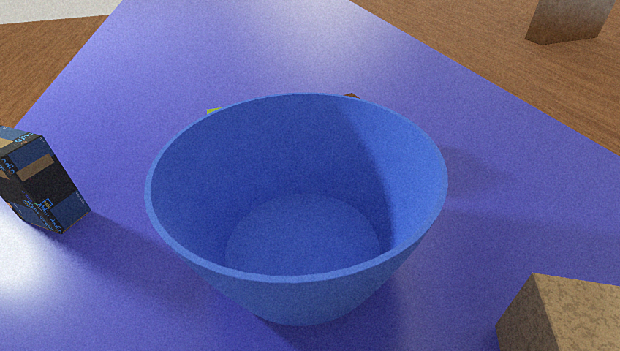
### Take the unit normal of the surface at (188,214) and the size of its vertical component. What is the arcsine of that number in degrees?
16

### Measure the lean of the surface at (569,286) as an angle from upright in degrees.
90

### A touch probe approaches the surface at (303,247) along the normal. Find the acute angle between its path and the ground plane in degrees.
90

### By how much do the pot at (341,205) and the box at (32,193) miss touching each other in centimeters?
12.9

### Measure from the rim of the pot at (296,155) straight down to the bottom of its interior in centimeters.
10.2

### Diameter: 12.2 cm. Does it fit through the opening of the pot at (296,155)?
Yes

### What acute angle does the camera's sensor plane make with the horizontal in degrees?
50

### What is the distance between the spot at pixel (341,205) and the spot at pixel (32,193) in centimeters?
28.2

